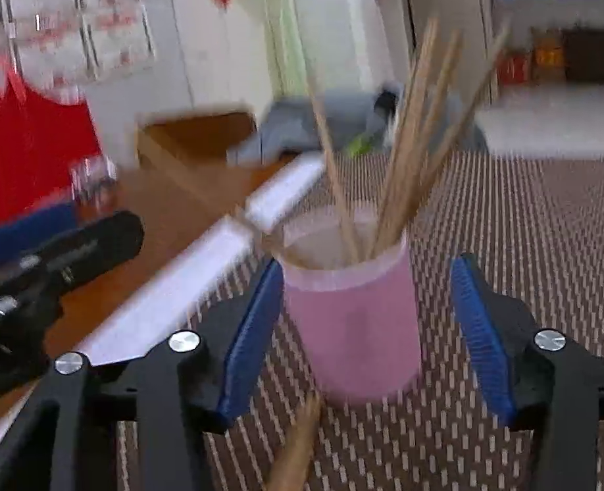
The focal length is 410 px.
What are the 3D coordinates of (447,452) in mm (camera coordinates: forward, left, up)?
(212, -79, -128)

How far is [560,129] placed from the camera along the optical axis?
7.199 ft

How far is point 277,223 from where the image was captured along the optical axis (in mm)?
527

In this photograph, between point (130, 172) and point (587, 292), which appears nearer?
point (587, 292)

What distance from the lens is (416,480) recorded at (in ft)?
0.664

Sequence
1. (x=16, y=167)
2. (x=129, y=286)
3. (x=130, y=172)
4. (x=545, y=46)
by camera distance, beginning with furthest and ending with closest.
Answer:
(x=545, y=46) → (x=130, y=172) → (x=16, y=167) → (x=129, y=286)

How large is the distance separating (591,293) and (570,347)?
0.278m

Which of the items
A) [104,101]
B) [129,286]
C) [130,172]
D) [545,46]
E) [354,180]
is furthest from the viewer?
[545,46]

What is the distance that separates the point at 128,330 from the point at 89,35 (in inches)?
42.51

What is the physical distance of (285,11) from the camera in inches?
79.10

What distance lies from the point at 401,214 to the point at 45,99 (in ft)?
2.923

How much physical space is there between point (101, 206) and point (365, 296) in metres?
0.682

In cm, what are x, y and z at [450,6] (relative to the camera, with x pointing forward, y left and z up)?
(269.8, -115.3, 188.9)

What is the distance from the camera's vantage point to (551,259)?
0.331m

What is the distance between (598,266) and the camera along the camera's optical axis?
11.79 inches

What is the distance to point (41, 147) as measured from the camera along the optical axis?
768mm

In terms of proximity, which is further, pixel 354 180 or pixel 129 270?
pixel 354 180

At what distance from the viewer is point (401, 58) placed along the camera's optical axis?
271.3 cm

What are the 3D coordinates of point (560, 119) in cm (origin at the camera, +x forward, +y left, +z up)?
(235.4, -180.9, 83.2)

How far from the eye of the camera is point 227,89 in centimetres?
176.8

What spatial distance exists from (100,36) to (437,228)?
1.201 metres

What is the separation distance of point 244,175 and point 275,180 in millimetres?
80

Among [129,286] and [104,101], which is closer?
[129,286]
